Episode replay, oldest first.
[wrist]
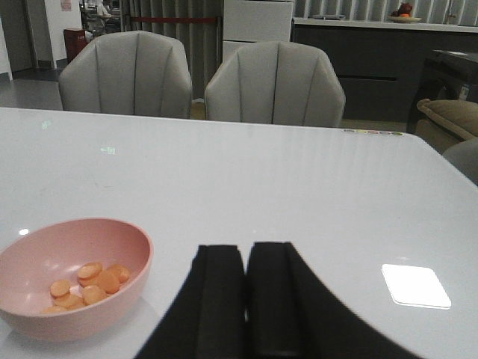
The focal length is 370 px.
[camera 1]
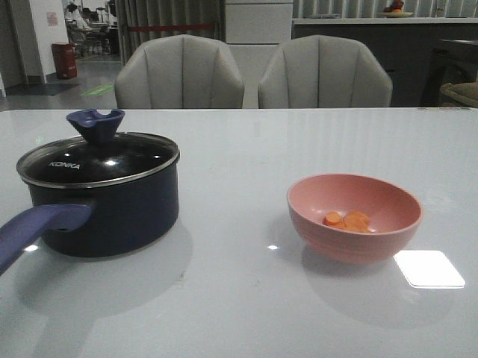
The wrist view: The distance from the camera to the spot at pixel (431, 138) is 150 cm.
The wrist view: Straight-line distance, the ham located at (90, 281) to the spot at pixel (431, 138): 149 cm.
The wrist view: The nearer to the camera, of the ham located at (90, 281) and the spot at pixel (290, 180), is the ham located at (90, 281).
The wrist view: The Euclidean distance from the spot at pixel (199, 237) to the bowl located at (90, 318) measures 19 cm.
